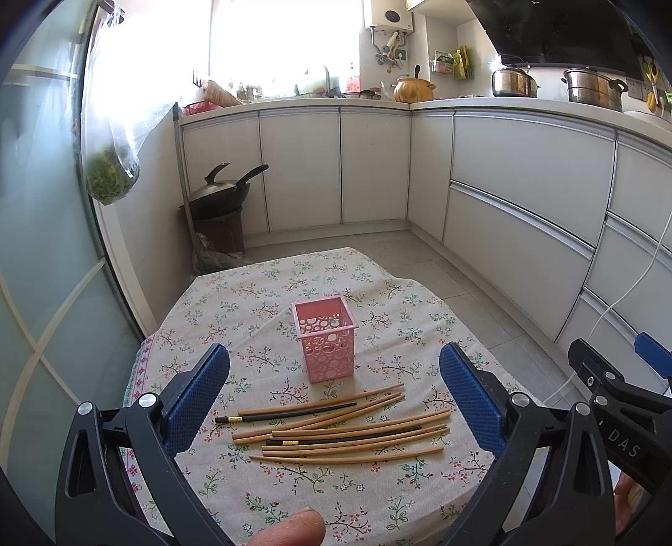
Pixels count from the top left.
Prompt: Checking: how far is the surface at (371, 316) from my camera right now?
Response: 49.6 centimetres.

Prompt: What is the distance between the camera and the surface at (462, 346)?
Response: 40.5 centimetres.

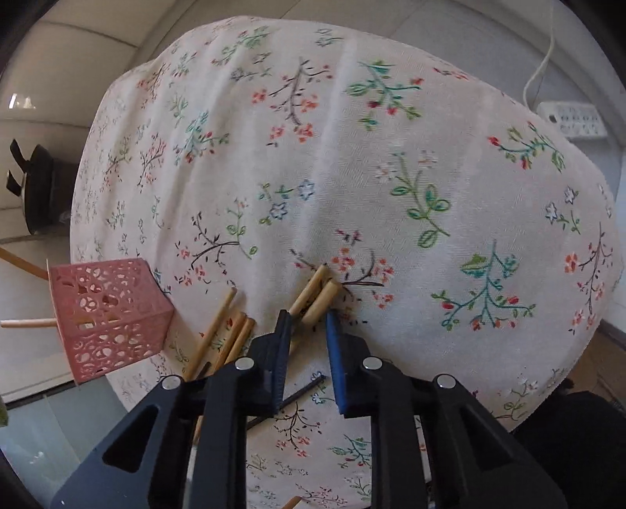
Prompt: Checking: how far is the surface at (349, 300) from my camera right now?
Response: 11.8 centimetres.

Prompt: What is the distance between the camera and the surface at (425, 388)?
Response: 6.8 centimetres.

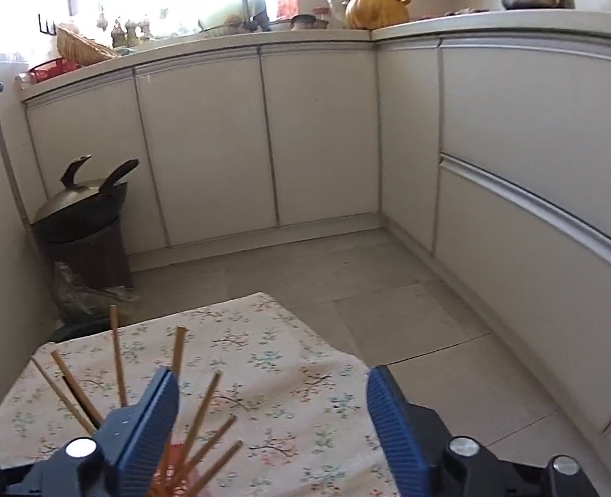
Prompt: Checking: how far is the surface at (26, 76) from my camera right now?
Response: 90.2 centimetres.

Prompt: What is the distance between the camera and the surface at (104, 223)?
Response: 94.5 centimetres.

